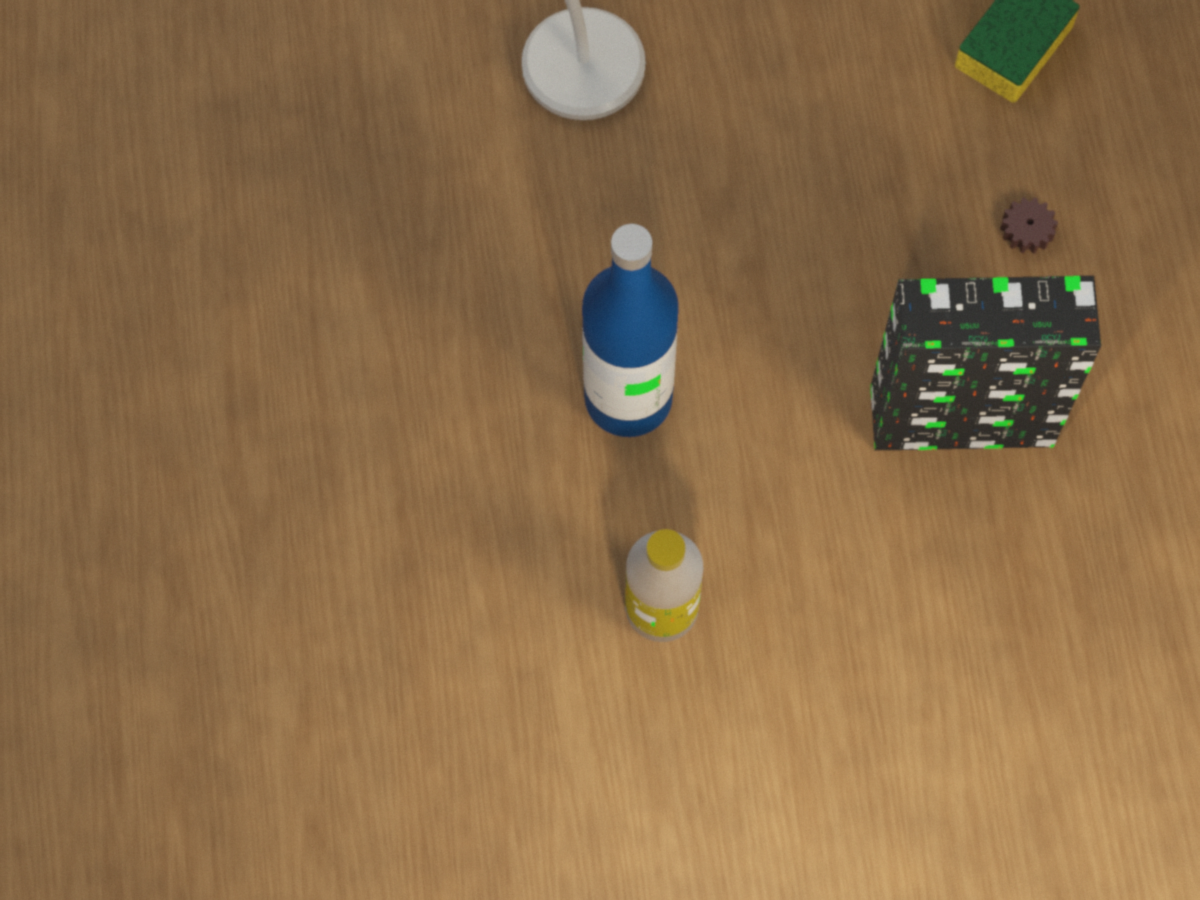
What is the depth value of the spot at pixel [496, 199] in m? Just the number.
Answer:
2.16
What distance separates the box @ [983, 361] from the spot at pixel [1078, 216] in m? Just the number.
Answer:
0.32
From where this photo was taken, how far away is the bottle @ [663, 585] in m? Just the number.
Answer:
1.90
Looking at this photo, what's the depth of the gear @ [1028, 225] in m? Just the number.
Answer:
2.13
